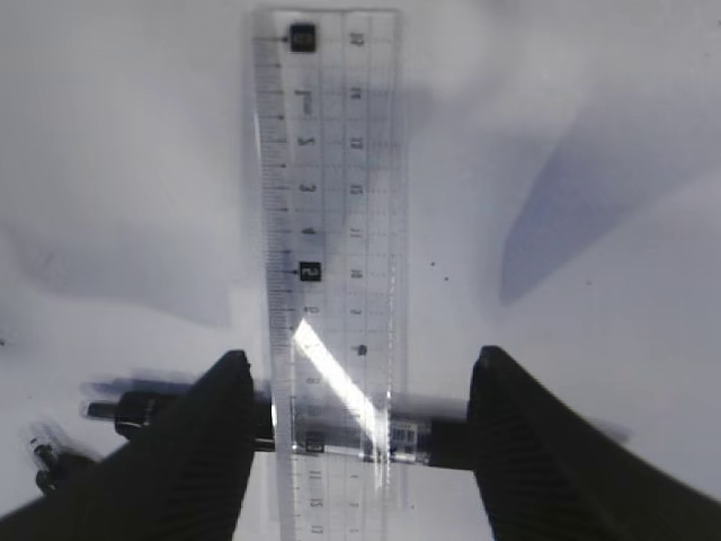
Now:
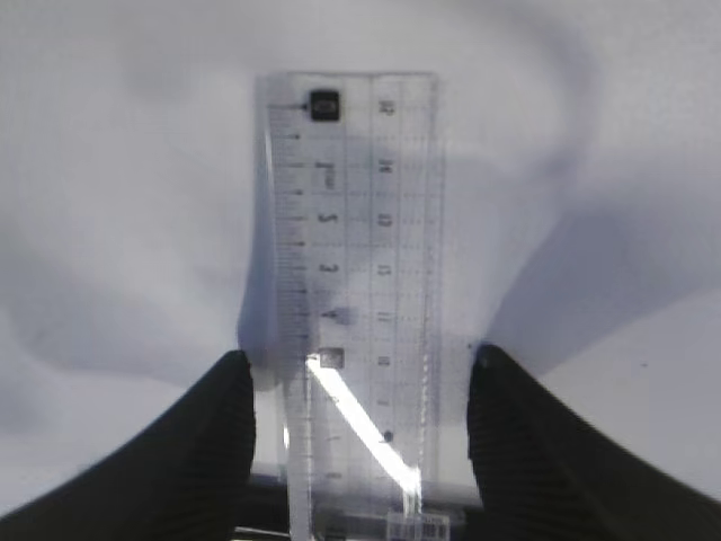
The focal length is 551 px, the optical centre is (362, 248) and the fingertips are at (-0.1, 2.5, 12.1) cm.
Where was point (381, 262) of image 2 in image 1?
[353, 182]
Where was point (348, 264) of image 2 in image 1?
[324, 185]
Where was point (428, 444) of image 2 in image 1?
[398, 355]
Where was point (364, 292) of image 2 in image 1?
[339, 210]
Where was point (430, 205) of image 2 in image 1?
[395, 130]
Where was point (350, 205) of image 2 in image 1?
[326, 130]
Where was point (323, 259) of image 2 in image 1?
[303, 181]
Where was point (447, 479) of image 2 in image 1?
[416, 390]
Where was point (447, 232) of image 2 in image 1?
[411, 156]
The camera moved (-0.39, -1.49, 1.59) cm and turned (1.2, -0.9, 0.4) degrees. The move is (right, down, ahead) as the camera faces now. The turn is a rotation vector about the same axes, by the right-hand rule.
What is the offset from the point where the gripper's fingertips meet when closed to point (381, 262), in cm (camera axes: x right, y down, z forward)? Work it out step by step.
Same point in image 1: (353, 182)
Lens distortion: small
With the camera's turn undone = (353, 182) rotated by (-1.2, 0.9, -0.4) degrees = (361, 194)
Shift in y = 194 - 262 = -68 px
Pixels from centre = 194 - 248 = -54 px
Depth = (focal length * move down - pixels from centre * move ahead) / shift = (551 * (-1.49) - (-54) * 1.59) / (-68) = (-820.99 - (-85.86)) / (-68) = -735.13 / (-68) = 10.8 cm
Right of the camera = (x - centre x) * depth / focal length = (381 - 362) * 10.8 / 551 = 0.4 cm
Down from the camera = (y - centre y) * depth / focal length = (262 - 248) * 10.8 / 551 = 0.3 cm
Offset = (right, down, depth) - fingertips = (0.4, 0.3, 10.8) - (-0.1, 2.5, 12.1) = (0.5, -2.2, -1.3) cm
Would the fingertips close on that exact spot? no
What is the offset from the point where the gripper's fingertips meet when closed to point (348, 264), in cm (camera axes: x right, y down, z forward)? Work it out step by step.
Same point in image 1: (324, 185)
Lens distortion: small
With the camera's turn undone = (324, 185) rotated by (-1.2, 0.9, -0.4) degrees = (332, 197)
Shift in y = 197 - 264 = -67 px
Pixels from centre = 197 - 248 = -51 px
Depth = (focal length * move down - pixels from centre * move ahead) / shift = (551 * (-1.49) - (-51) * 1.59) / (-67) = (-820.99 - (-81.09)) / (-67) = -739.9 / (-67) = 11.0 cm
Right of the camera = (x - centre x) * depth / focal length = (348 - 362) * 11.0 / 551 = -0.3 cm
Down from the camera = (y - centre y) * depth / focal length = (264 - 248) * 11.0 / 551 = 0.3 cm
Offset = (right, down, depth) - fingertips = (-0.3, 0.3, 11.0) - (-0.1, 2.5, 12.1) = (-0.2, -2.2, -1.1) cm
Would the fingertips close on that exact spot? no
